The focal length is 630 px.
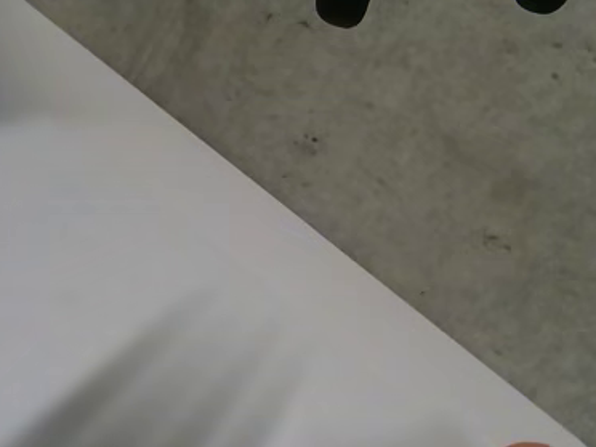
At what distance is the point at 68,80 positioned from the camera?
0.608 m

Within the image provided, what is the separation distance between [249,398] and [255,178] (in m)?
0.337

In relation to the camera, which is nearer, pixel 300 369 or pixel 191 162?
pixel 300 369

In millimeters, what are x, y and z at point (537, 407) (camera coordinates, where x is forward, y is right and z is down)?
(667, 242, 187)

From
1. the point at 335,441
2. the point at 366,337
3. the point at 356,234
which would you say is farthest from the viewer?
the point at 356,234

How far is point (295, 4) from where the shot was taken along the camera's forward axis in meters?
0.629

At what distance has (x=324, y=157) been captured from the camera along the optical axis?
26.08 inches

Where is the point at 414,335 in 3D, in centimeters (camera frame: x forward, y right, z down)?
(61.8, 11.0, 10.7)

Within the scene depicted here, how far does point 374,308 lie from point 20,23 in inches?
18.75

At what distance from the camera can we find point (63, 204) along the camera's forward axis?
43.6 cm

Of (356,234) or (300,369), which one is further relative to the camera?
(356,234)

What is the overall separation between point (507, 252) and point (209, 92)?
0.349 metres

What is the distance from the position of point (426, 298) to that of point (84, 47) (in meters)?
0.471

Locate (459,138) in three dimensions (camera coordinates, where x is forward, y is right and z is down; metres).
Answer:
(0.620, 0.155, -0.082)

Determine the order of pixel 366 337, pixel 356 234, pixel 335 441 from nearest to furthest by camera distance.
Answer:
pixel 335 441, pixel 366 337, pixel 356 234

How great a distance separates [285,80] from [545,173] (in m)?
0.268

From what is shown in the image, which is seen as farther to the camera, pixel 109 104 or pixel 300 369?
pixel 109 104

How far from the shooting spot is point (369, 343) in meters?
0.549

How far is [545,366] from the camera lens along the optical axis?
65.5 cm

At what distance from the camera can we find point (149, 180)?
1.789 feet

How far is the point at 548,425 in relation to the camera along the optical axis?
643 mm

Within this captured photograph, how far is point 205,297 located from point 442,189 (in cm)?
29.2

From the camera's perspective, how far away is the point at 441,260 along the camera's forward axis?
25.86 inches
